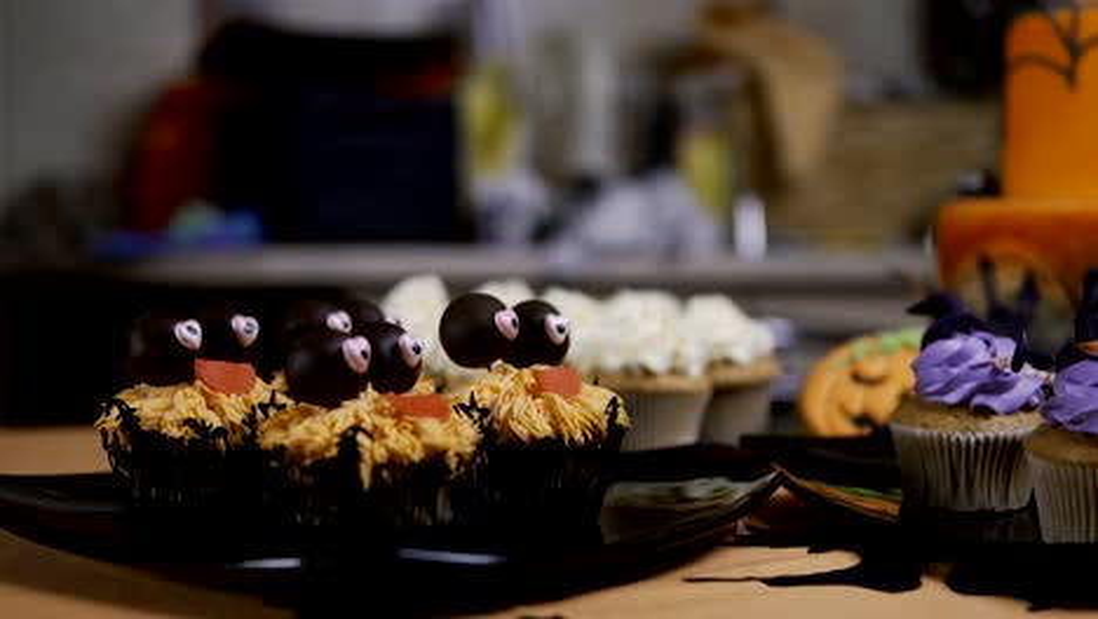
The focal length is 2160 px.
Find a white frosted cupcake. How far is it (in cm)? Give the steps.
Position in the image: (651, 369)
Opposite edges: (627, 291), (674, 444)
Size in pixels = sqrt((674 - 627)^2 + (444 - 291)^2) = 160 px
Actual size: about 7.7 cm
Depth = focal length * actual size / size in pixels = 2160 * 7.7 / 160 = 104.0 cm
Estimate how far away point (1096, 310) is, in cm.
86.4
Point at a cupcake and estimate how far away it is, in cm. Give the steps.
Position in the image: (529, 425)
Opposite edges: (500, 301), (557, 542)
Size in pixels = sqrt((557 - 500)^2 + (542 - 301)^2) = 248 px
Actual size: about 9.8 cm
Depth = focal length * actual size / size in pixels = 2160 * 9.8 / 248 = 85.4 cm
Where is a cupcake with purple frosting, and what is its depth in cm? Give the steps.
Position in the image: (967, 416)
Opposite edges: (965, 308), (967, 509)
Size in pixels = sqrt((967 - 965)^2 + (509 - 308)^2) = 201 px
Actual size: about 8.5 cm
Depth = focal length * actual size / size in pixels = 2160 * 8.5 / 201 = 91.3 cm
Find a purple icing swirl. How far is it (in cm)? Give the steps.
Position in the image: (977, 373)
Opposite edges: (913, 362), (1042, 388)
Size in pixels = sqrt((1042 - 913)^2 + (388 - 362)^2) = 132 px
Actual size: about 5.5 cm
Depth = focal length * actual size / size in pixels = 2160 * 5.5 / 132 = 90.0 cm
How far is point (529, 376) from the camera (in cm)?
87.7
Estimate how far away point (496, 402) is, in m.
0.856
